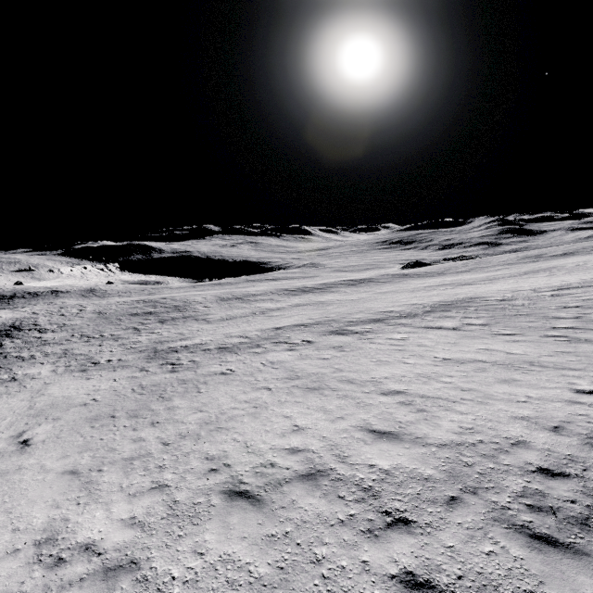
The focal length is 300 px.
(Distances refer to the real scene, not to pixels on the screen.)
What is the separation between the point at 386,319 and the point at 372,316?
194cm

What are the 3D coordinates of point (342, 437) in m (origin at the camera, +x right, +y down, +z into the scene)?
(1.34, 4.11, 8.63)

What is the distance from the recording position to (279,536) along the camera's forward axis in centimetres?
570

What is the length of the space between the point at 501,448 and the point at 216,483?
715 centimetres

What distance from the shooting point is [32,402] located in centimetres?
1655

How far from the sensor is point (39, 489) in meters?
8.30

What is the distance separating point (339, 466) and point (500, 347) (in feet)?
36.0

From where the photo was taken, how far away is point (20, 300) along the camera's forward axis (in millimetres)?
78938

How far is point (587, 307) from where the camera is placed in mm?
18125

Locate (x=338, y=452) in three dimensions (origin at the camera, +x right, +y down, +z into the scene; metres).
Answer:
(1.13, 4.20, 7.98)

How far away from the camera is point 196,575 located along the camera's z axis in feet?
16.8

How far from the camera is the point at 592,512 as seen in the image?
213 inches

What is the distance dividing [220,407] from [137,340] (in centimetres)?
2184

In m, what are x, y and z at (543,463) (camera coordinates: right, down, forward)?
(5.58, 3.78, 6.70)

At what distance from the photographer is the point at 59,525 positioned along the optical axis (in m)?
6.79

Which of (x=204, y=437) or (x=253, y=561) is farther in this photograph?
(x=204, y=437)

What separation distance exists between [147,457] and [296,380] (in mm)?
6418

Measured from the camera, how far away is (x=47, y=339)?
32656 millimetres

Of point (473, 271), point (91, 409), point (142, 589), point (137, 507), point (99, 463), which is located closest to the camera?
point (142, 589)

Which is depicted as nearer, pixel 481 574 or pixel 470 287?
pixel 481 574

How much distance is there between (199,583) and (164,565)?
2.88 feet

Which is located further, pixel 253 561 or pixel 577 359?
pixel 577 359

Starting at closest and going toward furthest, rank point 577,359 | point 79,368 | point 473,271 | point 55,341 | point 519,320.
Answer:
point 577,359, point 519,320, point 79,368, point 55,341, point 473,271
